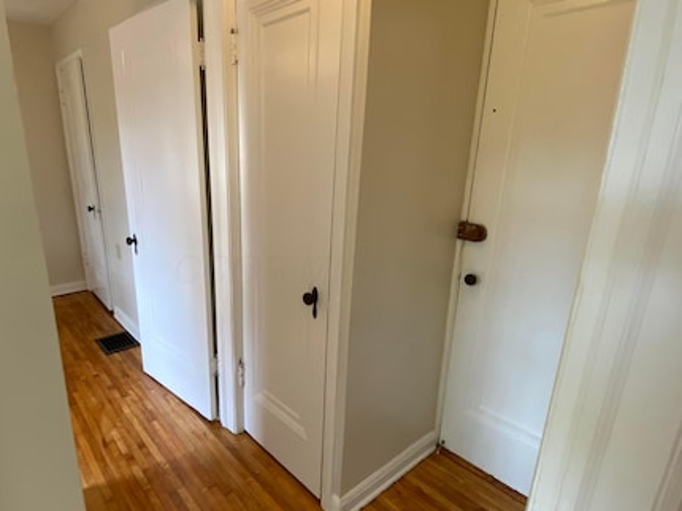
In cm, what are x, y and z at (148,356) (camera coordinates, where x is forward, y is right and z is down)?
(245, -122, 64)

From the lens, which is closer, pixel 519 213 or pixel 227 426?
pixel 519 213

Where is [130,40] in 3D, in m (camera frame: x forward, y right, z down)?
(1.96, -1.05, -1.06)

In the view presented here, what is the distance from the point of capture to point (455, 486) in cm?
190

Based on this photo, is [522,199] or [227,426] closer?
[522,199]

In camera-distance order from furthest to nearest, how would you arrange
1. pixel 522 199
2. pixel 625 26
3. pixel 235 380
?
pixel 235 380 → pixel 522 199 → pixel 625 26

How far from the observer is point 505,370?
73.0 inches

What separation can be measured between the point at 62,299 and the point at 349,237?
3501 millimetres

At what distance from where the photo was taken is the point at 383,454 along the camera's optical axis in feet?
5.93

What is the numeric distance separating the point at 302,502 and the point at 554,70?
6.16ft

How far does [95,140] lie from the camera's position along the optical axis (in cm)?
292

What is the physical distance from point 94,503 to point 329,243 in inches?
57.8

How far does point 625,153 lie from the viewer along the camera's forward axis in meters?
0.54

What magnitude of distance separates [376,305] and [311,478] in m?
0.82

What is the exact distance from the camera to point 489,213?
178 cm

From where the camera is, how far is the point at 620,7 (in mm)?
1412

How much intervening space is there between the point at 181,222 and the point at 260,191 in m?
0.51

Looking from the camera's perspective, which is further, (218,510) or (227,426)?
(227,426)

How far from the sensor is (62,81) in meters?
3.28

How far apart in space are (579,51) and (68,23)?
11.0 ft

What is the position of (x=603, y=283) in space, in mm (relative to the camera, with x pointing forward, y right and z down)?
(569, 312, 36)

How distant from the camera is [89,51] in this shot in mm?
2696

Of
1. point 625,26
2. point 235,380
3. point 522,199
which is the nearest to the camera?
point 625,26
